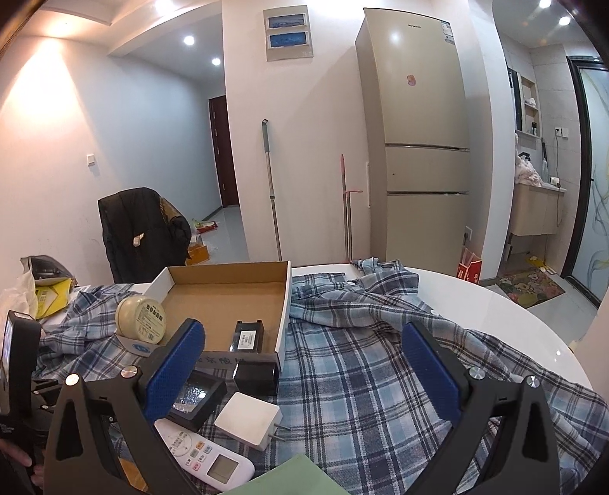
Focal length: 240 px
Need depth of the white table at (496, 304) from the camera.
=> 0.28 m
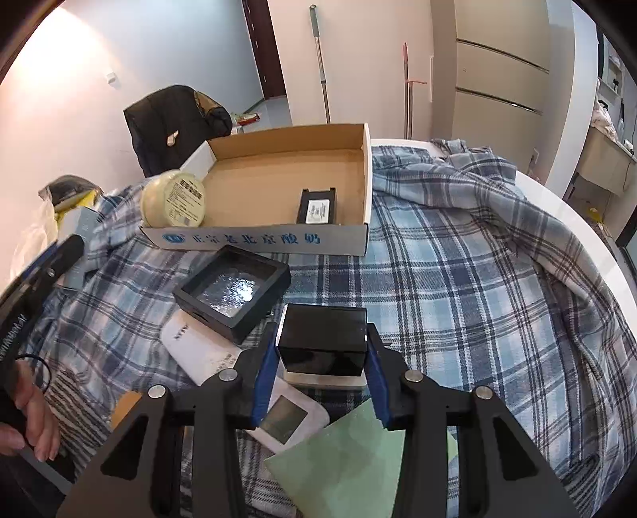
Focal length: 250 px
Need depth of the small black labelled block at (317, 206) from the camera.
=> 0.22 m
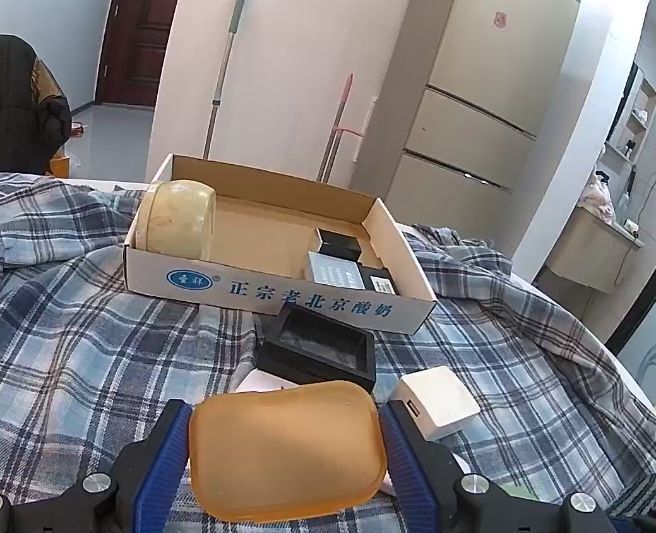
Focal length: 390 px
Need depth of pixel (214, 436) from the camera.
=> 0.10 m
